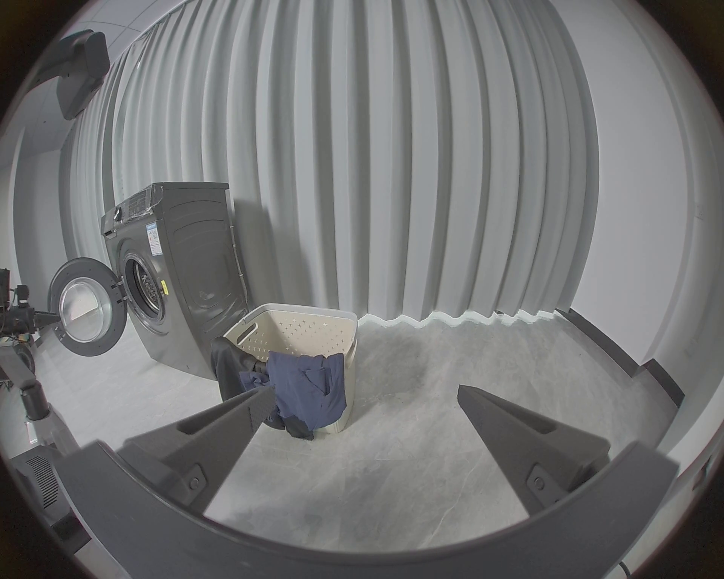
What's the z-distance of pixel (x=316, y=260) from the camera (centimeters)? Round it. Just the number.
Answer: 105
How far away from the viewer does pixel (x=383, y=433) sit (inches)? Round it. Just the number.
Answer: 22
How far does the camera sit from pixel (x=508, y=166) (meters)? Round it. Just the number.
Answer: 0.78
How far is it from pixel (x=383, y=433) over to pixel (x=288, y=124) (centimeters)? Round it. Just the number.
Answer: 144
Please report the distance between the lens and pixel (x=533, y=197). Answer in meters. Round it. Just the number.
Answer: 0.83
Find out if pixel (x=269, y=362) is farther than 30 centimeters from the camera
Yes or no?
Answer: Yes
